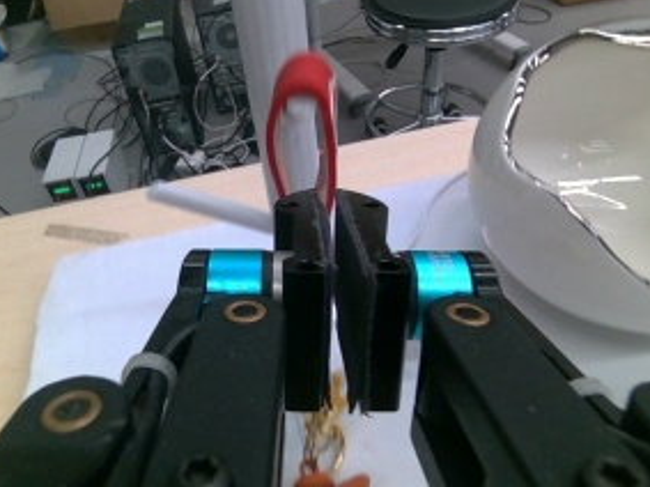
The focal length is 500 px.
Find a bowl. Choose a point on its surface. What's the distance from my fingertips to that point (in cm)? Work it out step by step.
Where the fingertips would meet: at (320, 244), depth ≈ 11.4 cm
Bowl: at (616, 152), depth ≈ 24.7 cm
Forward = object depth − fingertip depth = 24.7 − 11.4 = 13.3 cm
Right of the fingertips ≈ 16.0 cm
Down from the fingertips ≈ -3.7 cm
Straight-line distance = √(forward² + right² + down²) = √(13.3² + 16.0² + (-3.7)²) = 21.1 cm
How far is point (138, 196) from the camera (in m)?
0.38
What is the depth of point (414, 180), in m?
0.35
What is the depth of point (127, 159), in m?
1.54
